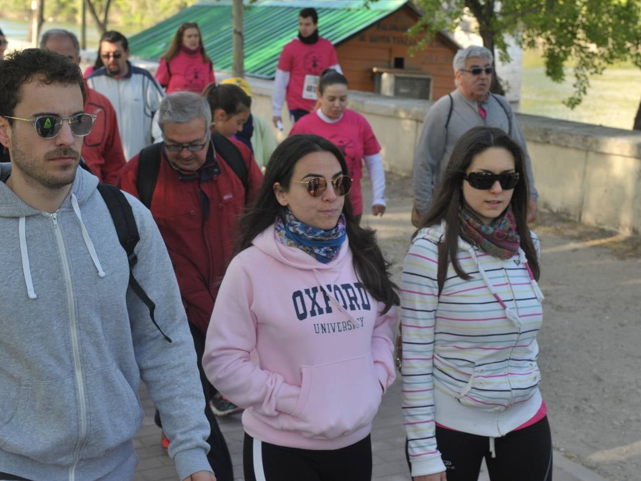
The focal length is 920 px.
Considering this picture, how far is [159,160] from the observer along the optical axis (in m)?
4.48

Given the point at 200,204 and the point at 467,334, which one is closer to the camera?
the point at 467,334

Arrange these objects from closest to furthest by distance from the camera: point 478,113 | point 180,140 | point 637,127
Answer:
point 180,140 < point 478,113 < point 637,127

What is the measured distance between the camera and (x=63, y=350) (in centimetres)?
252

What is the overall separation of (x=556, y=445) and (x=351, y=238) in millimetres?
2643

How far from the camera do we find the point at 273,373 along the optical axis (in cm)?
312

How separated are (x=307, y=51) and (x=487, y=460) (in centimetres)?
868

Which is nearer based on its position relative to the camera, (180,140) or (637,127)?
(180,140)

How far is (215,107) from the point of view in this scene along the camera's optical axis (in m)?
5.80

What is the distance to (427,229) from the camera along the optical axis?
3400mm

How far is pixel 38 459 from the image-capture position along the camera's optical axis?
2.55 m

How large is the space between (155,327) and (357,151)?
163 inches

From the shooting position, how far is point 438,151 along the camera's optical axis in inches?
250

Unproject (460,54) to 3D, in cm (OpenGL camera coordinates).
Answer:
(98, 129, -640)

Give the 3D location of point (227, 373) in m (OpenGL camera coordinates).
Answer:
(-0.31, -0.45, -3.08)

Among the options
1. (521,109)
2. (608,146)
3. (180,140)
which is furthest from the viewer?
(521,109)

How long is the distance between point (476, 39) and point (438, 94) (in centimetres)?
456

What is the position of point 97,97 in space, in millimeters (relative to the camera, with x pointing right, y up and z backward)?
(-1553, 998, -6384)

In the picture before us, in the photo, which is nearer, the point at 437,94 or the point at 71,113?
the point at 71,113

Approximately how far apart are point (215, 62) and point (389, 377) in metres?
21.7

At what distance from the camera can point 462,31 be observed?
24391 millimetres

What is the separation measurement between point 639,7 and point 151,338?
14.7 metres

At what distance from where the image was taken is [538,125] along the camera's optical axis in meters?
11.4
